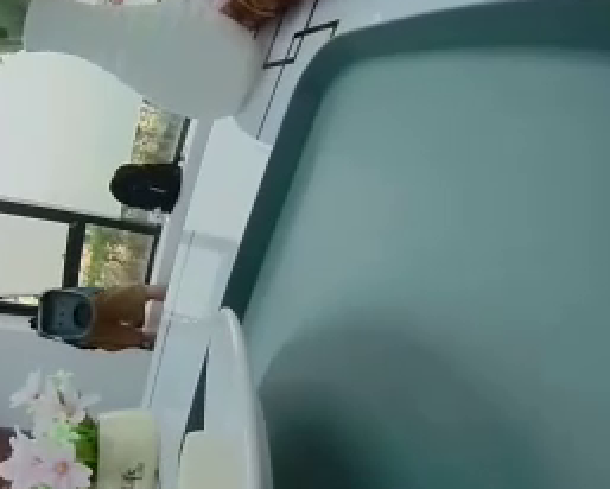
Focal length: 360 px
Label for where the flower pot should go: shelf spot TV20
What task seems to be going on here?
It isn't clear, but it may be moving things to or from the teal tray on the table.
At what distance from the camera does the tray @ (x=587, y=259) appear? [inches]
3.2
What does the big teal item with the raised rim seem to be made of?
Smooth plastic, it seems
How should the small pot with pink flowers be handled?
Hold the pot, avoid the petals
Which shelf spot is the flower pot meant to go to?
TV20
